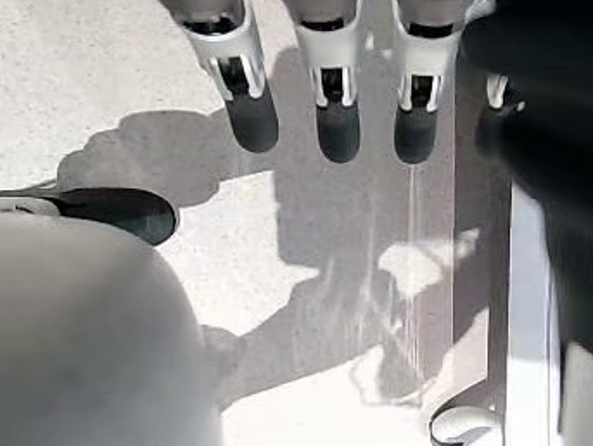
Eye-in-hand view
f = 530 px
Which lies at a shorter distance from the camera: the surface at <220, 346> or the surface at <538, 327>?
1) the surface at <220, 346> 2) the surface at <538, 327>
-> 2
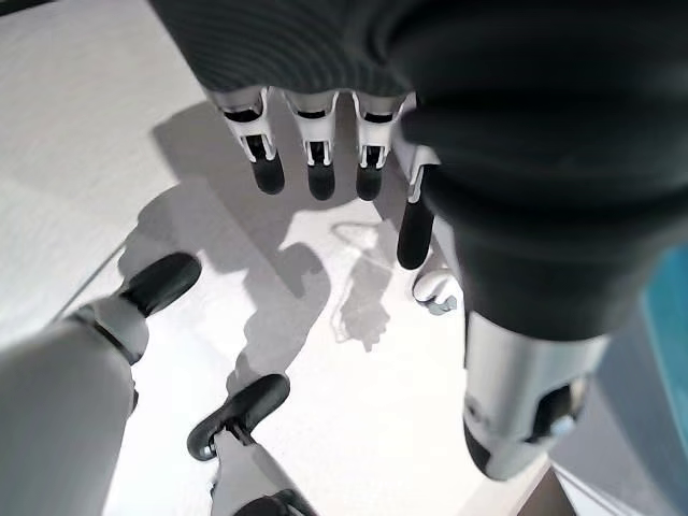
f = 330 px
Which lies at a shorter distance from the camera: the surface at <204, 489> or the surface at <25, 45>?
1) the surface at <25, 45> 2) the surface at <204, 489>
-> 1
